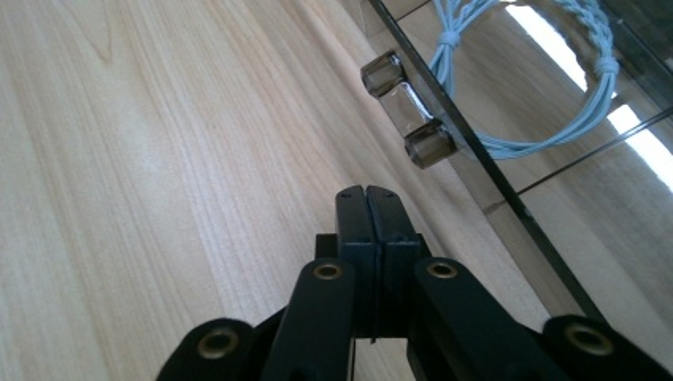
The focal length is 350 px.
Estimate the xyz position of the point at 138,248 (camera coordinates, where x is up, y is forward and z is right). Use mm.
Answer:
(-22, 130, -74)

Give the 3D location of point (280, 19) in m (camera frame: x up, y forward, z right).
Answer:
(0.076, 0.153, -0.025)

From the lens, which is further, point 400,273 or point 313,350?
point 400,273

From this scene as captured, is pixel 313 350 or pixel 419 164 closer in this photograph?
pixel 313 350

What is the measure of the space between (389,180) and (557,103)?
0.241 feet

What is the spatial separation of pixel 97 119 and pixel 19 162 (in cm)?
3.5

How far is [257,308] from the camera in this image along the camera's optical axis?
0.12m

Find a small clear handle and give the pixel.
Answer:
[408,111]

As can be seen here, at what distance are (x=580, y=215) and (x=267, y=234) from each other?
11.4cm

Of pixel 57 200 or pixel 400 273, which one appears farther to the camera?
pixel 57 200

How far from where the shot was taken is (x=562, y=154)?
5.09 inches

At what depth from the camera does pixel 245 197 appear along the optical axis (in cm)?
13.2

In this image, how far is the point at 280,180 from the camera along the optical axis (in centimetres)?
13.3

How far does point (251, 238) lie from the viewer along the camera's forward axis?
12.8cm

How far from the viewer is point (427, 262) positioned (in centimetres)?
7.2

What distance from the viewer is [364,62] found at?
0.474 ft

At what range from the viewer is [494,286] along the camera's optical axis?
0.12 m

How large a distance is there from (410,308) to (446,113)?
0.04 m
